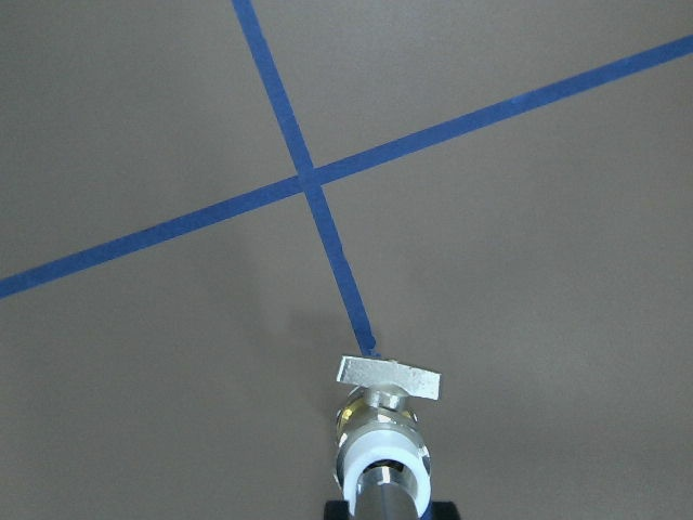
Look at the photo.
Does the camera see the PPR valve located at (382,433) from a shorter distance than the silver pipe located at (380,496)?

No

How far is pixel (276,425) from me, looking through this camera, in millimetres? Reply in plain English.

The camera sees pixel (276,425) at a depth of 282 mm.

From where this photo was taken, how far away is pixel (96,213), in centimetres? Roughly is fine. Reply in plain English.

Seen from the camera, pixel (96,213) lies at a depth of 28 cm.

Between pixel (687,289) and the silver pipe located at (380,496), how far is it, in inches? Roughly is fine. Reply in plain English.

The distance separating the silver pipe located at (380,496) and pixel (687,289) is roughly 9 in.

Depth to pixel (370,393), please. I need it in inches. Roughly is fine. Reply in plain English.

From the viewpoint of this photo, pixel (370,393) is 9 in away.

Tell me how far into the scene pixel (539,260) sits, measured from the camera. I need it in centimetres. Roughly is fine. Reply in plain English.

Along the camera's viewing axis, pixel (539,260) is 28 cm out.

